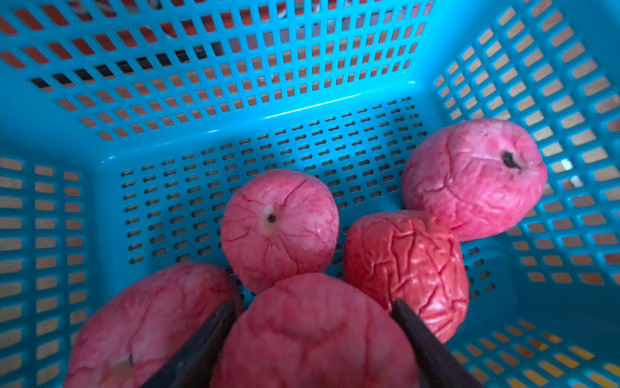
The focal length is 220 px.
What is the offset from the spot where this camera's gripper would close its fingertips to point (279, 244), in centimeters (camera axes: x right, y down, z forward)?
(-1.6, -2.5, 0.8)

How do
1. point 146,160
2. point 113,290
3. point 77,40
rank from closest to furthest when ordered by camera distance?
point 77,40
point 113,290
point 146,160

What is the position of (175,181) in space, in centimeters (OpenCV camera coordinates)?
(-10.9, -0.4, 17.0)

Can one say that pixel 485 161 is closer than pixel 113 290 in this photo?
Yes

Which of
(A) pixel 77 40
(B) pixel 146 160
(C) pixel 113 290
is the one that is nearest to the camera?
(A) pixel 77 40

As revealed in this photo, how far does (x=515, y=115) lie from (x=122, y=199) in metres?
0.29

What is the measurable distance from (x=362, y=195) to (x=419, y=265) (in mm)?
82

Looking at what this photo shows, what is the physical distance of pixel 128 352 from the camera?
0.09 metres

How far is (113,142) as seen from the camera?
160mm

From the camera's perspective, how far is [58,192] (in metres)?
0.14

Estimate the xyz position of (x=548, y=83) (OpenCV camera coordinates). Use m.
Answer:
(0.142, -0.058, 0.130)

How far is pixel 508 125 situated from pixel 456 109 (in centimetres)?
7.1

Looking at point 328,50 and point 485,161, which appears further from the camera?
point 328,50

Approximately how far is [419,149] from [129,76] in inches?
7.31

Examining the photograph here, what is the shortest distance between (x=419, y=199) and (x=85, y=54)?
0.694 feet

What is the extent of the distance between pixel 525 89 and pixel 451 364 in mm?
166

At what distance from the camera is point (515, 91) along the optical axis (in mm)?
152

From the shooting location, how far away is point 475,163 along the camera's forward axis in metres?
0.12

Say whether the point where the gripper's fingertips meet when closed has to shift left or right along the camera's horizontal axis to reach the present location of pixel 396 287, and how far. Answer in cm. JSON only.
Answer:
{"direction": "right", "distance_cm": 3.8}

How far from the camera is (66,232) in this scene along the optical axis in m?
0.13

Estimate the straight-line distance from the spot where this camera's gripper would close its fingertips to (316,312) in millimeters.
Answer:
32

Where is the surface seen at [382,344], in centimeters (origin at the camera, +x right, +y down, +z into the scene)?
(2.0, 4.2, 6.2)

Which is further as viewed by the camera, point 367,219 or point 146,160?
point 146,160

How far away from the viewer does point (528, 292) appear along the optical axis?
159 mm

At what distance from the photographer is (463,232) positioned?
0.13 meters

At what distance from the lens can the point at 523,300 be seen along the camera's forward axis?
16.0cm

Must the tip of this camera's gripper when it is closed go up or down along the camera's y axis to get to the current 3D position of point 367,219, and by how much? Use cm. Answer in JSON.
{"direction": "up", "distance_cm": 3.3}
